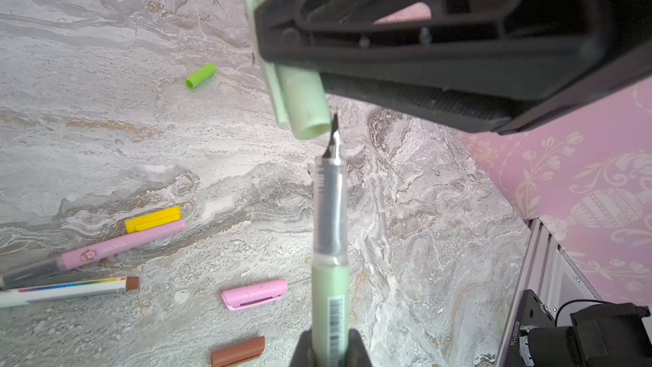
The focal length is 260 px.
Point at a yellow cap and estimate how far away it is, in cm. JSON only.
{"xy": [165, 216], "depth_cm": 22.9}
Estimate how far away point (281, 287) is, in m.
0.250
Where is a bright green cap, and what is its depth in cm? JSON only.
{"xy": [196, 79], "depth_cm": 30.4}
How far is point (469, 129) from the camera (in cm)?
9.3
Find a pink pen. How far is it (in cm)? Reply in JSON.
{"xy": [75, 258], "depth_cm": 18.9}
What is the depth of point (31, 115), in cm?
22.1
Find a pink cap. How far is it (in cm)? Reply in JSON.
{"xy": [250, 296], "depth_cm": 23.5}
